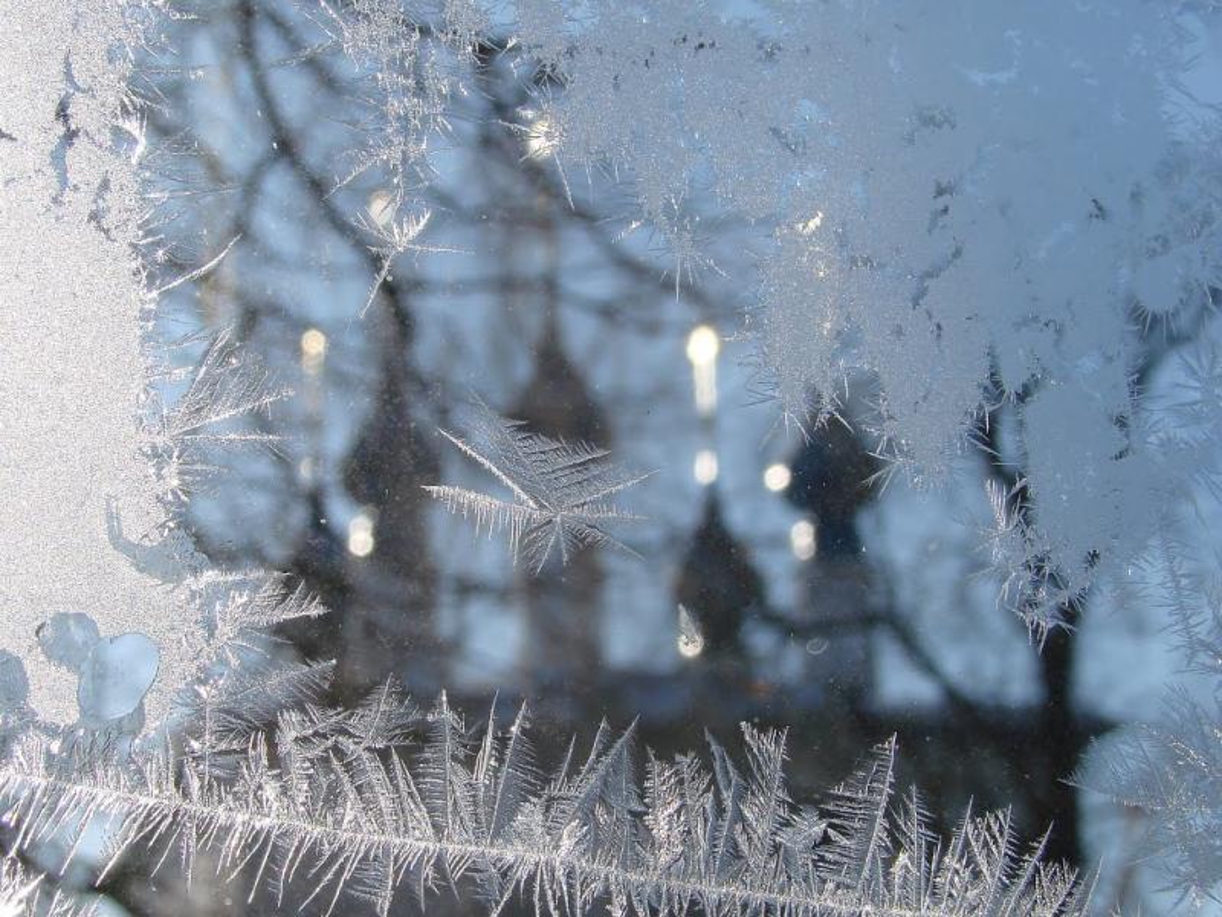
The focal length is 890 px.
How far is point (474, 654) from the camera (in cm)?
10.5
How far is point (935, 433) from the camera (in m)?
0.102
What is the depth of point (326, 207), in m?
0.103
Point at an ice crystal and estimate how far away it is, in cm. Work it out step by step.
Position in the image: (538, 489)
Endpoints: (442, 434), (634, 518)
Size in the image = √((634 - 442)² + (518 - 434)²) = 210 px
Actual size ≈ 2.4 cm
Depth = focal length · actual size / size in the image = 890 · 2.4 / 210 = 10.2 cm
